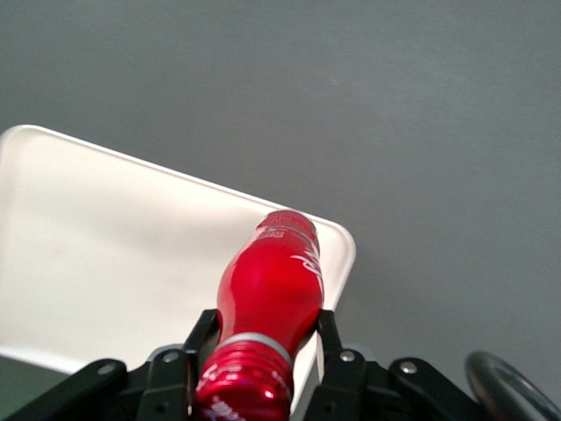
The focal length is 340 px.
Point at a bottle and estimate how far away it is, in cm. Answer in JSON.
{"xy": [272, 284], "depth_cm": 13.9}
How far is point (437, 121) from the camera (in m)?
0.349
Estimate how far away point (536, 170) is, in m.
0.361
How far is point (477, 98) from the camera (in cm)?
34.5
